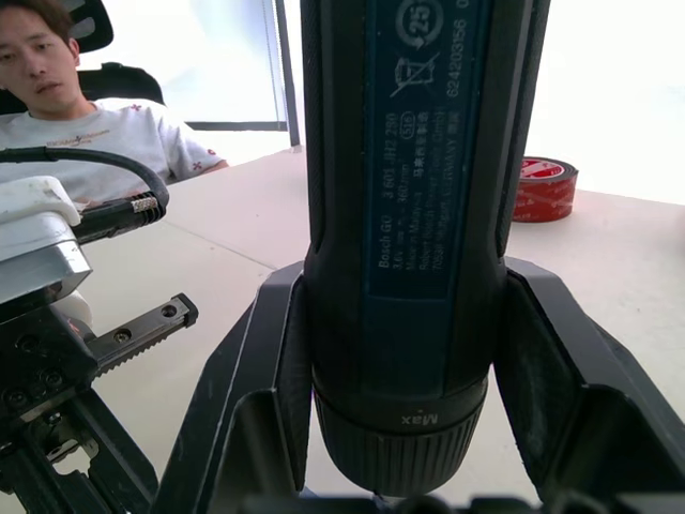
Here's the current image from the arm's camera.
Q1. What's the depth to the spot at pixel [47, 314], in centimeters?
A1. Approximately 12.6cm.

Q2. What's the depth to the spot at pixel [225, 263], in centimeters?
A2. Approximately 46.1cm.

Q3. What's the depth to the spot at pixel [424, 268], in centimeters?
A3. Approximately 6.7cm.

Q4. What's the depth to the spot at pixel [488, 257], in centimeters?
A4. Approximately 6.9cm.

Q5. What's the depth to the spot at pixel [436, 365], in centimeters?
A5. Approximately 7.4cm.

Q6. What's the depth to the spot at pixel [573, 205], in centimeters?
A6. Approximately 55.0cm.

